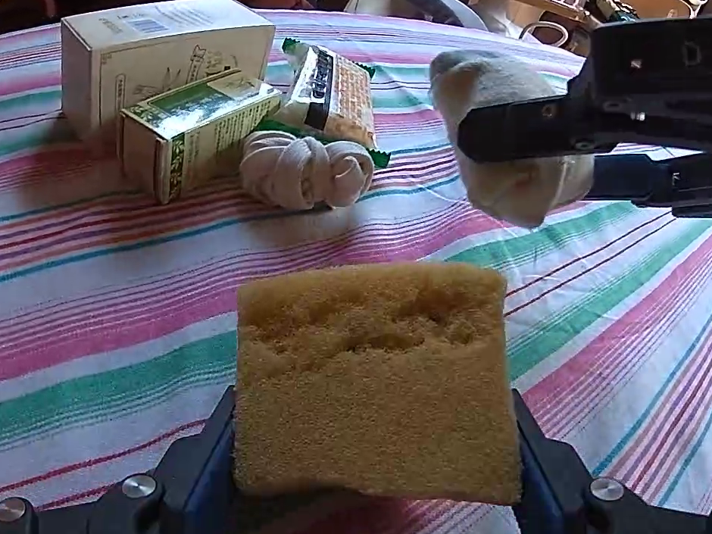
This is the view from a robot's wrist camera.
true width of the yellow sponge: 6.0 centimetres
